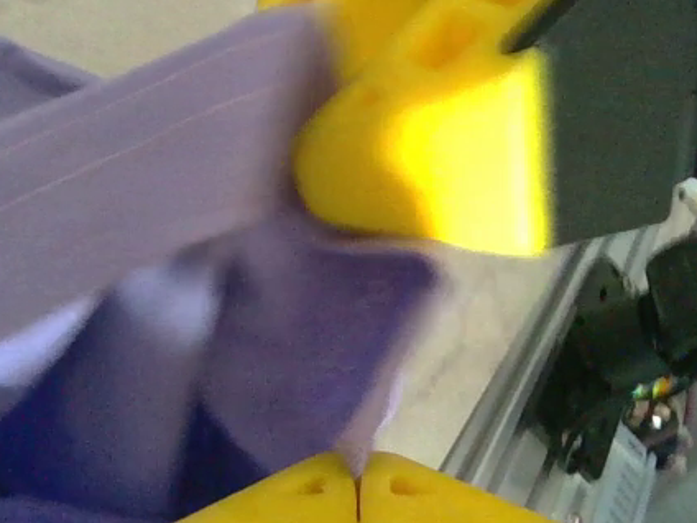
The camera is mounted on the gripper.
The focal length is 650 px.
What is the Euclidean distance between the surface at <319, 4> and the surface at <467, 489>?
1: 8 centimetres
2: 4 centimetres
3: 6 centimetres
1
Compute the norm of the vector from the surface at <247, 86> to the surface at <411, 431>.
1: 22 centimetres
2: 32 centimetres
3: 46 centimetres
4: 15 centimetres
2
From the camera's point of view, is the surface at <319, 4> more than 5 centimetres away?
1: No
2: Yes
2
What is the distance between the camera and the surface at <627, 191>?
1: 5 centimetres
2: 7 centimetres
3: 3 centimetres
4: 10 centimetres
4
